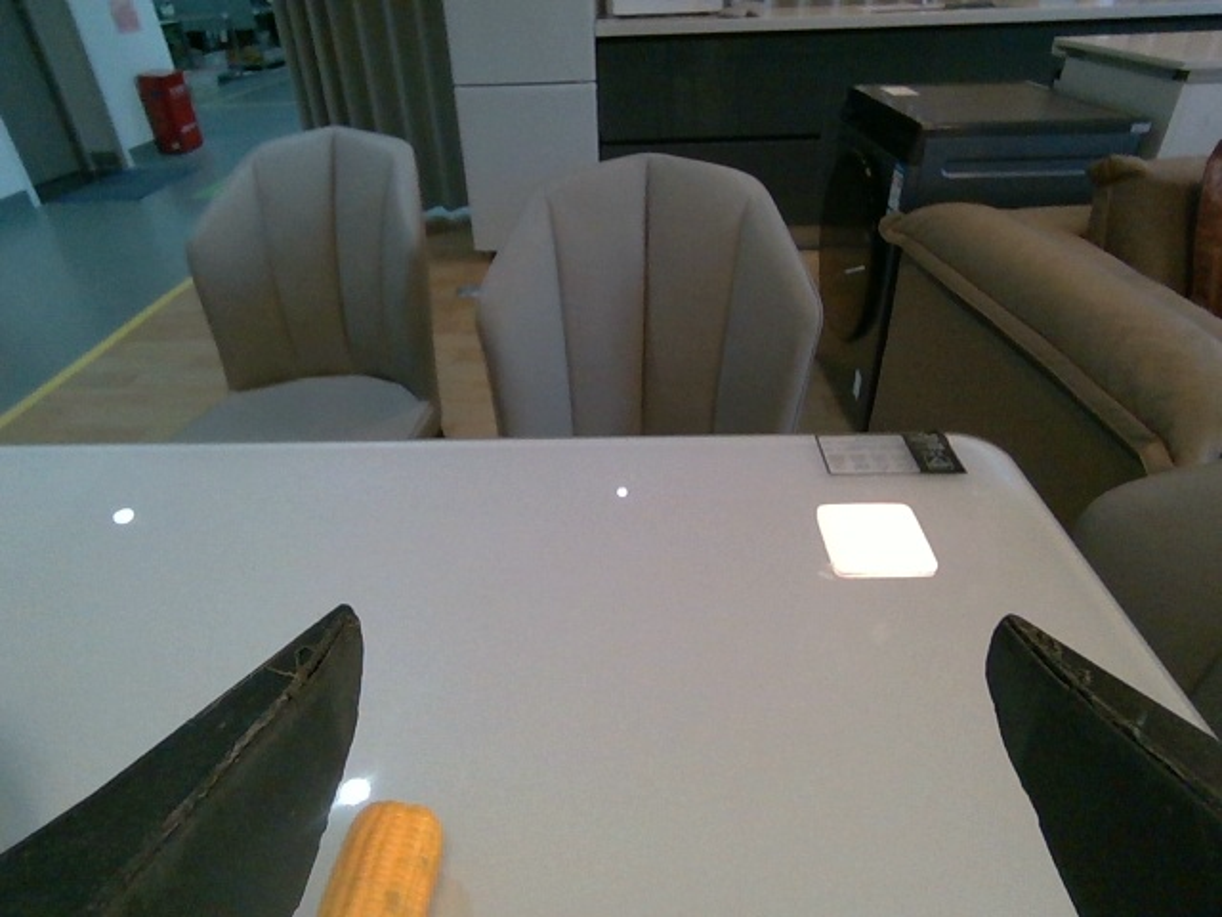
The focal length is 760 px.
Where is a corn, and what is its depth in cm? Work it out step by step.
Location: (384, 877)
Edges: (337, 859), (438, 859)
Span in pixels = 438 − 337 = 101 px
Physical span ≈ 5.1 cm
Depth = focal length × physical span ÷ span in pixels = 760 × 5.1 ÷ 101 = 38.4 cm
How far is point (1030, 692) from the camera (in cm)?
9.1
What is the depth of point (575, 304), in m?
1.022
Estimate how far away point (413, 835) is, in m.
0.400
